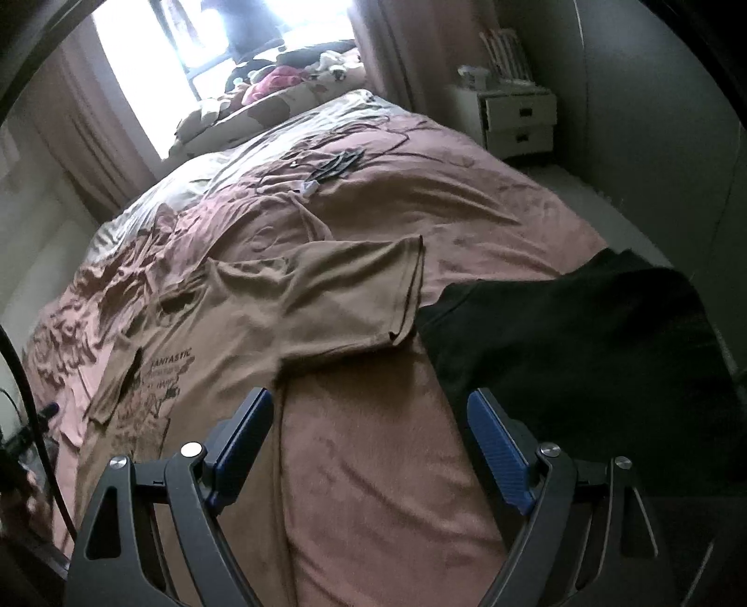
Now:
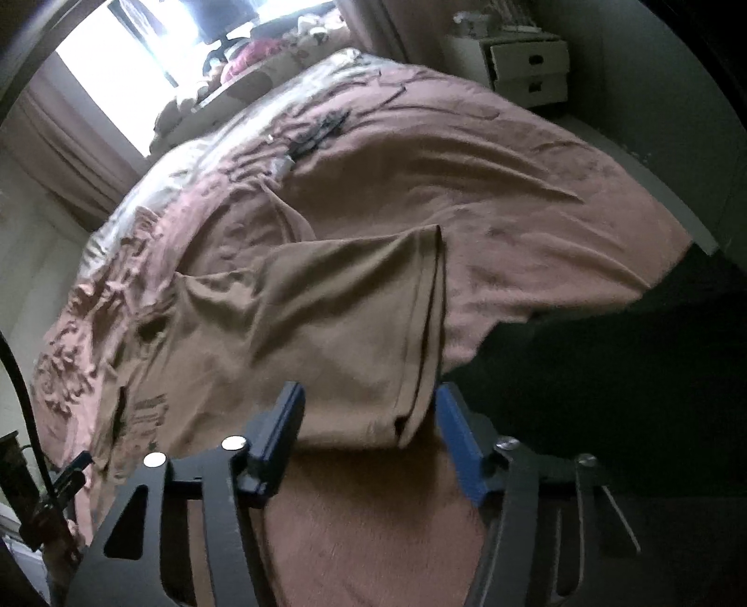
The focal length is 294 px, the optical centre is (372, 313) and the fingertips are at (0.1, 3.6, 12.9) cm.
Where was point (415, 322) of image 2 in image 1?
[402, 290]
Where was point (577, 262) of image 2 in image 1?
[511, 260]
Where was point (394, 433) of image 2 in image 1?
[389, 338]
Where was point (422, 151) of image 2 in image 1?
[415, 188]
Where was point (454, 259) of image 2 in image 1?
[429, 256]
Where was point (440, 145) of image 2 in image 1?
[427, 184]
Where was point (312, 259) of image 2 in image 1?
[333, 251]
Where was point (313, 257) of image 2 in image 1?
[335, 250]
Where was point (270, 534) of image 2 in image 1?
[284, 436]
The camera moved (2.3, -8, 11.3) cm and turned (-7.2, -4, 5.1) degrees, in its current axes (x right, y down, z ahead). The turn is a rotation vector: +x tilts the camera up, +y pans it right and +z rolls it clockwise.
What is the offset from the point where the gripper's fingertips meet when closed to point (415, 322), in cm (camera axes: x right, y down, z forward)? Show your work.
In image 1: (402, 290)
Lens distortion: small
With the camera's turn undone = (402, 290) rotated by (7.2, 4, -5.1) degrees = (420, 248)
Parallax in y = 248 - 322 = -74 px
Pixels from centre = 248 - 313 = -65 px
Depth = (focal length * move down - pixels from centre * move ahead) / parallax = (294 * (-8) - (-65) * 11.3) / (-74) = (-2352 - (-734.5)) / (-74) = -1617.5 / (-74) = 21.9 cm
Right of the camera = (x - centre x) * depth / focal length = (415 - 372) * 21.9 / 294 = 3.2 cm
Down from the camera = (y - centre y) * depth / focal length = (322 - 313) * 21.9 / 294 = 0.7 cm
From the fingertips = (right, down, depth) - fingertips = (3.2, 0.7, 21.9) - (0.1, 3.6, 12.9) = (3.1, -2.9, 9.0) cm
Between the fingers? no
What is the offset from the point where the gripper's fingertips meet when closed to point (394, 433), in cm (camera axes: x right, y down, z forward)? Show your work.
In image 1: (389, 338)
Lens distortion: small
With the camera's turn undone = (389, 338) rotated by (7.2, 4, -5.1) degrees = (410, 299)
Parallax in y = 299 - 433 = -134 px
Pixels from centre = 299 - 313 = -14 px
Depth = (focal length * move down - pixels from centre * move ahead) / parallax = (294 * (-8) - (-14) * 11.3) / (-134) = (-2352 - (-158.2)) / (-134) = -2193.8 / (-134) = 16.4 cm
Right of the camera ≈ 1.3 cm
Down from the camera ≈ 7.1 cm
From the fingertips = (right, down, depth) - fingertips = (1.3, 7.1, 16.4) - (0.1, 3.6, 12.9) = (1.2, 3.5, 3.5) cm
Between the fingers? no
